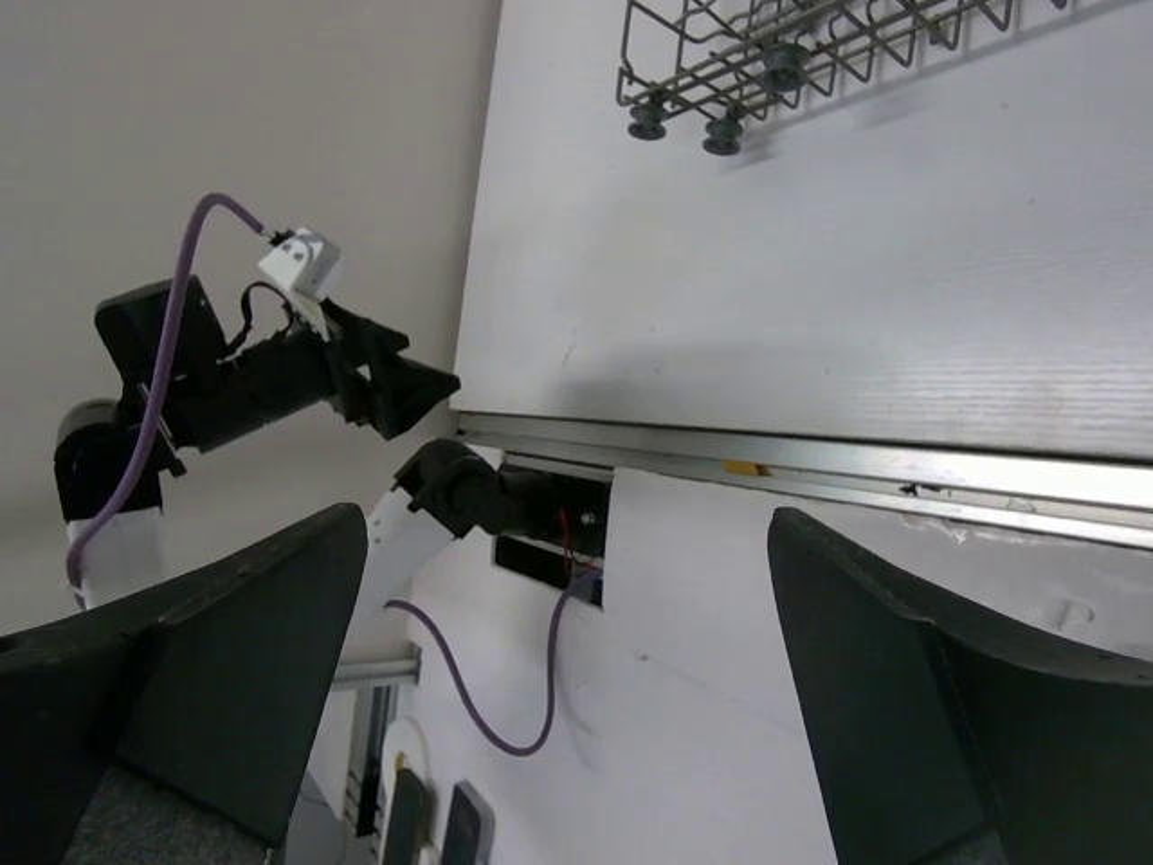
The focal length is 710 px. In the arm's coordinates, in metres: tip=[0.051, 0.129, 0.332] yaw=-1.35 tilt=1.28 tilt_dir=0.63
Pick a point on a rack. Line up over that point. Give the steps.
Rack: at (782, 45)
Where the gripper would land: (1120, 548)
Gap right in the image ≈ -0.119 m
Gap up in the image ≈ 0.318 m
Image right, in the arm's axes = (cos(yaw), sin(yaw)) = (cos(-1.35), sin(-1.35)) = (0.219, -0.976)
Image up, in the arm's axes = (-sin(yaw), cos(yaw)) = (0.976, 0.219)
Move = gap right · image right + gap up · image up = -0.119 · (0.219, -0.976) + 0.318 · (0.976, 0.219) = (0.284, 0.186) m
Target = tip + move = (0.051, 0.129) + (0.284, 0.186) = (0.335, 0.315) m
Distance to move = √(0.284² + 0.186²) = 0.339 m
Lined up before the move (within 0.02 m)? 0.339 ≥ 0.02, so no
